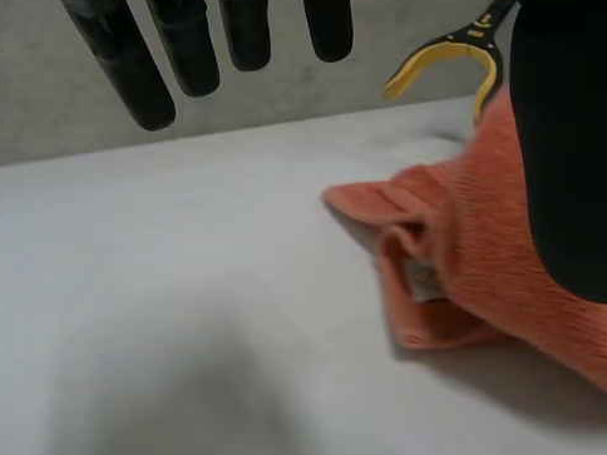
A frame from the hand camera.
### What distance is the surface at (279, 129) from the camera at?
74.4cm.

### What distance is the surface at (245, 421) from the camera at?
26.4cm.

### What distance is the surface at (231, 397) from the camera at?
27.9cm.

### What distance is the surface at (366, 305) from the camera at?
34.2cm.

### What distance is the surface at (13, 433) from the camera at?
27.2cm.

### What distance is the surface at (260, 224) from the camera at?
45.4cm.

